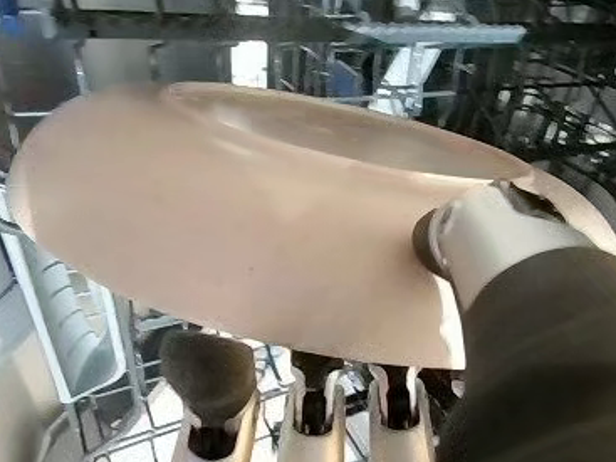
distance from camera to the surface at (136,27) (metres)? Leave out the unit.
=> 0.234
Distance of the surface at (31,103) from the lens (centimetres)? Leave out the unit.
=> 28.4
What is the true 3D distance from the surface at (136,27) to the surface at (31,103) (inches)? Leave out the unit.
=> 3.4
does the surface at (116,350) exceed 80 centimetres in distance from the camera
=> no
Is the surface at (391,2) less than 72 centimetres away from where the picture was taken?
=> yes
